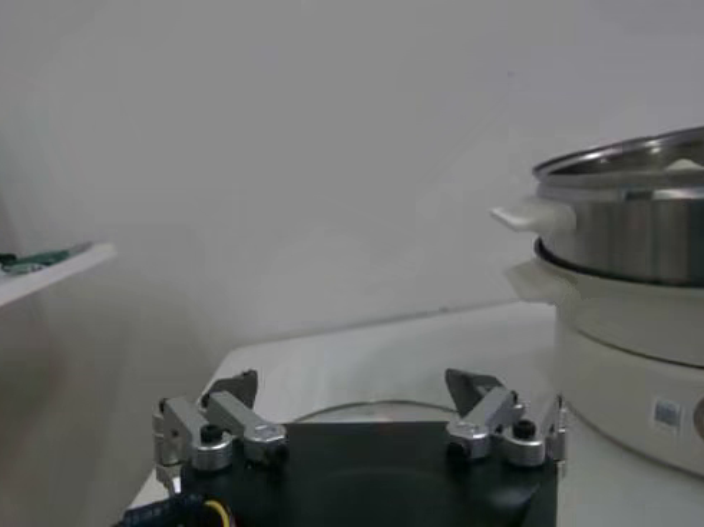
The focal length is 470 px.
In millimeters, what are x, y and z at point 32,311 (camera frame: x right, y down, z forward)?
(-547, 82, 771)

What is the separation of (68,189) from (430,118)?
0.573 metres

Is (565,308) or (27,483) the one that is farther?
(27,483)

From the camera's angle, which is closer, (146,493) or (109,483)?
(146,493)

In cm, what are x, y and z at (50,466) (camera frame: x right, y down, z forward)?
(-56.0, 37.7, 83.5)

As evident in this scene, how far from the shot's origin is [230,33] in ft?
2.196

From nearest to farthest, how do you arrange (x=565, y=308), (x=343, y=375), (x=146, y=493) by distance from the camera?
(x=565, y=308) → (x=146, y=493) → (x=343, y=375)

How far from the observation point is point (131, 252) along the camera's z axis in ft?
2.440

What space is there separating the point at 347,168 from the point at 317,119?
82 mm

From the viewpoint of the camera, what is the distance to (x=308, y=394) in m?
0.557

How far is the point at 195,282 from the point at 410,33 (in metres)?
0.490

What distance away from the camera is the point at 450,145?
690mm

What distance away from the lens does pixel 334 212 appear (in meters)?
0.718

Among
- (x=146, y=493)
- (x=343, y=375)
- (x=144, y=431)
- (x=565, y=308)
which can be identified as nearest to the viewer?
(x=565, y=308)

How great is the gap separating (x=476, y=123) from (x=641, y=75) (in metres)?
0.218

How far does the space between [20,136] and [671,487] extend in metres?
0.905

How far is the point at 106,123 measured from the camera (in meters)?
0.703

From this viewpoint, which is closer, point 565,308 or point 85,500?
point 565,308

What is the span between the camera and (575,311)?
1.255 ft

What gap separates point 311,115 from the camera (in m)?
0.689

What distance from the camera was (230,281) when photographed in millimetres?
748

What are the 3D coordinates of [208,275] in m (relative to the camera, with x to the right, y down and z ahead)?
(-0.231, 0.019, 0.747)

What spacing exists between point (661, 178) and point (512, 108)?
16.34 inches
